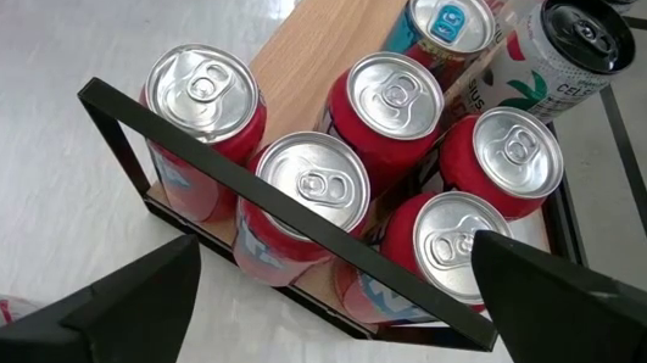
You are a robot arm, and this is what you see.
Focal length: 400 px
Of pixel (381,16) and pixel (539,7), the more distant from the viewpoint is pixel (381,16).
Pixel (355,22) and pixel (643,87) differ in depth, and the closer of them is pixel (355,22).
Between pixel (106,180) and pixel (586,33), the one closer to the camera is pixel (586,33).
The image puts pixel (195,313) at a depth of 29.8 cm.
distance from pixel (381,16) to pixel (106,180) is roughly 30.3 cm
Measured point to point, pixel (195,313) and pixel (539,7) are 30.0 cm apart.
